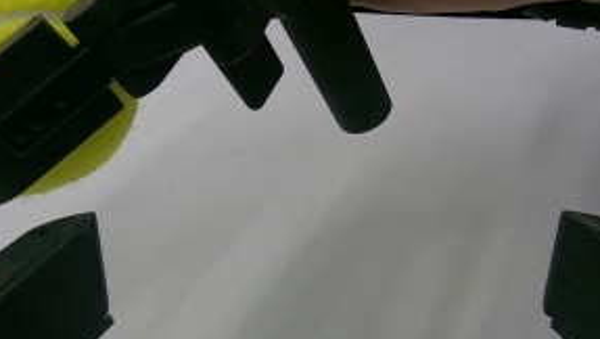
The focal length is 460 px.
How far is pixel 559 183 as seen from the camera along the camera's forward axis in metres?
0.32

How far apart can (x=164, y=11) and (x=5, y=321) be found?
0.174ft

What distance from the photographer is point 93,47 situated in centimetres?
7.9

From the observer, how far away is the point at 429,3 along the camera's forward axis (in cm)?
16.2

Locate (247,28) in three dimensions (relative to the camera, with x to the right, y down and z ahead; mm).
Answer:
(-9, -24, 79)

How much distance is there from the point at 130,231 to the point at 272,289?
117 millimetres

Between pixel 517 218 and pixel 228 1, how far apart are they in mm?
269

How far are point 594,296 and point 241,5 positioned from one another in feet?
0.31

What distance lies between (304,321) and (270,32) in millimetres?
463

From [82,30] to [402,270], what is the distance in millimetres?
225

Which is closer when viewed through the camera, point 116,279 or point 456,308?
point 456,308

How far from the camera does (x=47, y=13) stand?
91 mm

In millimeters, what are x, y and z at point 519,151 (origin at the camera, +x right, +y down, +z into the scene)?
(167, -13, 350)

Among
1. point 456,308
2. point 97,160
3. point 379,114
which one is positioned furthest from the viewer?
point 456,308

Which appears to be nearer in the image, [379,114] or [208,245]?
[379,114]

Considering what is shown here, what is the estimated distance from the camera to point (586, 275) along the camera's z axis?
0.323 ft

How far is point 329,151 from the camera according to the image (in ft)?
1.22

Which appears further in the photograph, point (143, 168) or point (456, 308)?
point (143, 168)

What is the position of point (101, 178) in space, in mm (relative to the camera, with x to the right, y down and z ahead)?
(-162, 8, 366)

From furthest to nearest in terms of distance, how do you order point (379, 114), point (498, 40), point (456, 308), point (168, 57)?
point (498, 40) → point (456, 308) → point (379, 114) → point (168, 57)

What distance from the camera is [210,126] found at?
1.374ft

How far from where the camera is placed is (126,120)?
12.1cm

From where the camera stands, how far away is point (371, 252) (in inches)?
10.90
